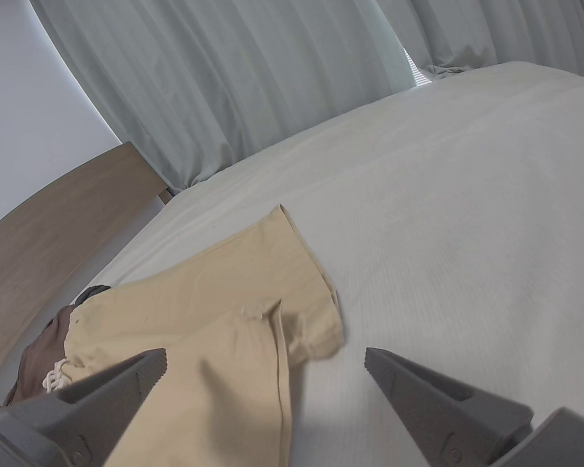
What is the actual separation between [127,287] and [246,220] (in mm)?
255

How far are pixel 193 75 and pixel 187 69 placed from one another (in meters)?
0.04

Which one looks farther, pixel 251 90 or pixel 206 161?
pixel 206 161

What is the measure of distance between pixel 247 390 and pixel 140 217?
125.6cm

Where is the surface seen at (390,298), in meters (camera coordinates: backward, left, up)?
(-0.137, -0.067, -0.043)

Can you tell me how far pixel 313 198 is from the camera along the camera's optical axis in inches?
12.40

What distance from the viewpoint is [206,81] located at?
870 mm

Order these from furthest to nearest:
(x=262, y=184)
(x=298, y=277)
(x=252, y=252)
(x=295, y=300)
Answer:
(x=262, y=184)
(x=252, y=252)
(x=298, y=277)
(x=295, y=300)

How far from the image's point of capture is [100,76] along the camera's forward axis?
781mm

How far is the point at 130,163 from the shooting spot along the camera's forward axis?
1021 mm

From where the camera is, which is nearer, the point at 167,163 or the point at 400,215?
the point at 400,215

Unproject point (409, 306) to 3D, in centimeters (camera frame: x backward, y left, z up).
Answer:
(-12.6, -7.6, -4.5)

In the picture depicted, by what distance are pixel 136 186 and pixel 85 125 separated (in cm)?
52.5

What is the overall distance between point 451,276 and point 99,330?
0.44 m

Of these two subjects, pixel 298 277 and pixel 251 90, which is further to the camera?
pixel 251 90

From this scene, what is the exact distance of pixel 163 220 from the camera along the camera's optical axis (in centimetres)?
79.7

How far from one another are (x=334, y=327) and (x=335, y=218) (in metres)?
0.15

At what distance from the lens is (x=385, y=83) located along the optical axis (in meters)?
0.79

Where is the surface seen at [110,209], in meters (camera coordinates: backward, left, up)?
(-0.861, 0.912, 0.133)

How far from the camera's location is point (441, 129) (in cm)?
30.9

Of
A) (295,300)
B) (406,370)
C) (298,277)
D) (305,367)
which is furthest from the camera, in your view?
(298,277)

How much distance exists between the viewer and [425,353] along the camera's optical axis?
0.324 ft

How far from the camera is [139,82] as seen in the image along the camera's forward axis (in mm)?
842
